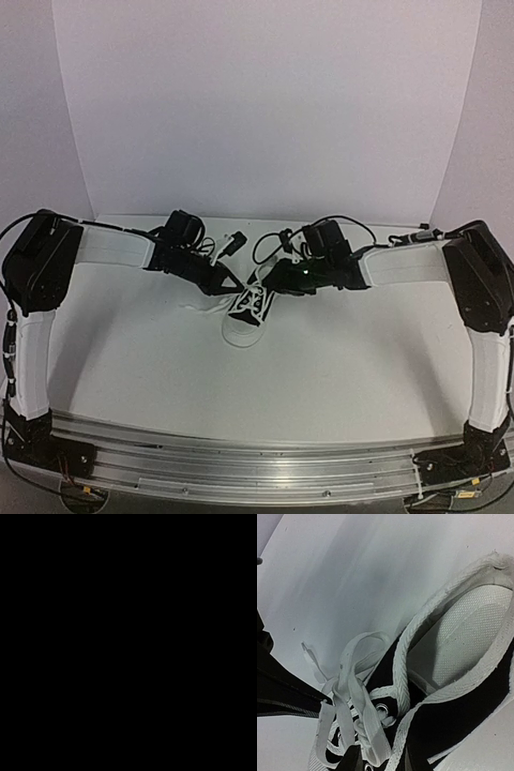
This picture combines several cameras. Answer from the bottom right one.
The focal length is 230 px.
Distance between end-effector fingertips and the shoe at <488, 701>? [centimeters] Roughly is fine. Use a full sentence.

From the fingertips, the distance to the shoe at <488, 701> comes to 5 centimetres.

